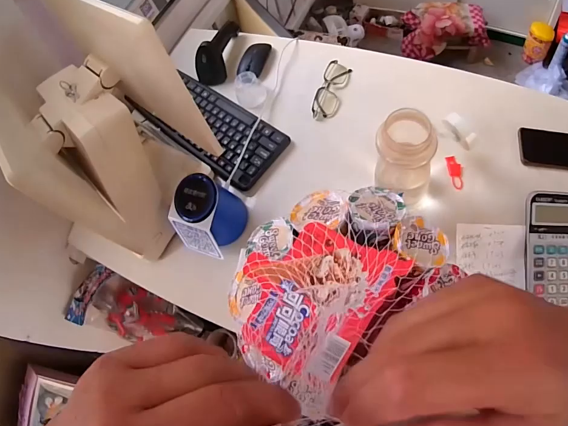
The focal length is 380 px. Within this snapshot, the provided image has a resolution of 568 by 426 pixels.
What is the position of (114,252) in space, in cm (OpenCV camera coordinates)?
(-31.6, 7.7, 64.0)

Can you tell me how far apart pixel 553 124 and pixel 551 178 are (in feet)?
0.37

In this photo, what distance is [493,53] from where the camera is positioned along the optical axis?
1.87m

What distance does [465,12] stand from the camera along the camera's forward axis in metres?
1.59

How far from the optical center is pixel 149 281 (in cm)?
64.8

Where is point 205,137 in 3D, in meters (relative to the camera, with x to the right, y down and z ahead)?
(-0.102, -0.094, 0.467)

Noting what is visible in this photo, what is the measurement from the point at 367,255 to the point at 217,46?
652 millimetres

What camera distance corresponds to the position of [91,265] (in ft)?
2.92

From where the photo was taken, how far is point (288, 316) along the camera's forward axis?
26.6 centimetres

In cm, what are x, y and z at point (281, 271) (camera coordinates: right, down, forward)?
(-0.3, 4.3, 27.7)

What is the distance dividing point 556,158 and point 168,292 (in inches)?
29.18

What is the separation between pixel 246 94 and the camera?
72.0cm

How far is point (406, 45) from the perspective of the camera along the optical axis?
1747 millimetres

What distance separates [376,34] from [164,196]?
1823 mm

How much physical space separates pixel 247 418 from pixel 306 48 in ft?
2.55

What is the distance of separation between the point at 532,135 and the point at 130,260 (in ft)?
2.53

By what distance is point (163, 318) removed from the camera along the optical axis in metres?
1.21

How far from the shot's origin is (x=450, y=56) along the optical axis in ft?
5.95
